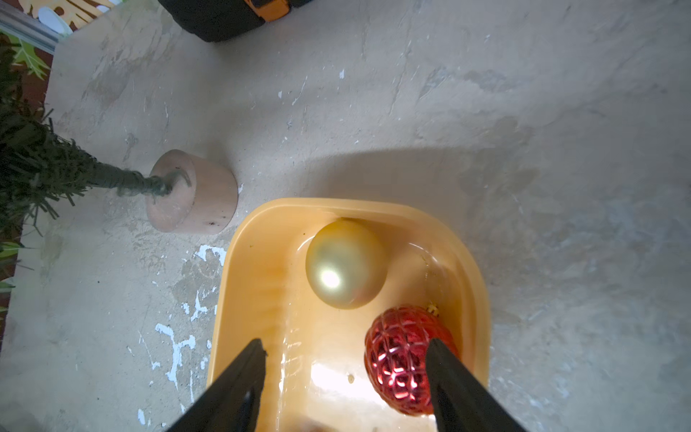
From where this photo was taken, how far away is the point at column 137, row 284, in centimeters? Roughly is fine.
32 centimeters
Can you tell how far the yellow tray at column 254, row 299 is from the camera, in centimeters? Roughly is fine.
18 centimeters
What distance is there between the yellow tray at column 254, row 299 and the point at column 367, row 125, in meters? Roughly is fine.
0.16 meters
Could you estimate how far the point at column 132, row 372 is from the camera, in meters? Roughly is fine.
0.30 meters
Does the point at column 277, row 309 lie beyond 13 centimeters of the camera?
yes
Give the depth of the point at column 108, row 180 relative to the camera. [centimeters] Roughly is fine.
19 centimeters
